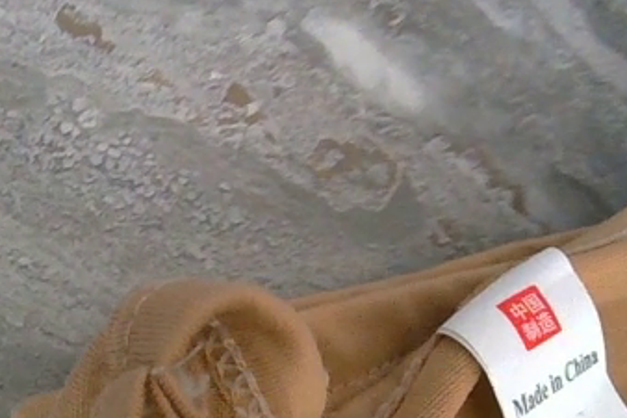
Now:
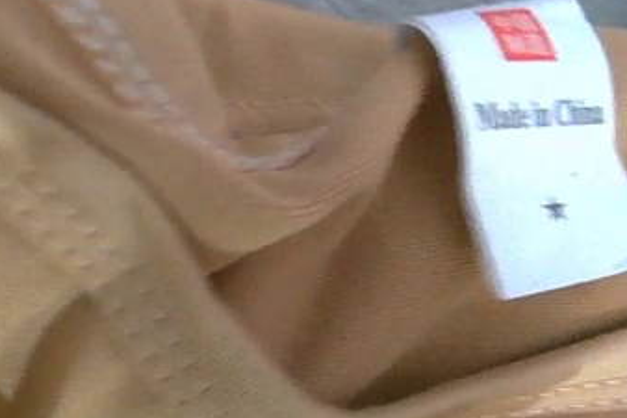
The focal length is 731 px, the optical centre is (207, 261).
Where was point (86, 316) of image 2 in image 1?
out of view
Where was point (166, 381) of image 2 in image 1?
out of view
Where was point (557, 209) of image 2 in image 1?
moved
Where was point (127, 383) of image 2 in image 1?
out of view
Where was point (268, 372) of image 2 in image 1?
out of view
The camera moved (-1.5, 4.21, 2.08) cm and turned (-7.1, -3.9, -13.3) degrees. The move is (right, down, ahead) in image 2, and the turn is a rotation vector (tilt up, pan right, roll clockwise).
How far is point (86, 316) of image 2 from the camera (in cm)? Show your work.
Same point in image 1: out of view, so can't triangulate
Depth by eye ≈ 7.6 cm
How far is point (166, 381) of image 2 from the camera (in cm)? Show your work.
Same point in image 1: out of view, so can't triangulate
Depth by eye ≈ 7.8 cm
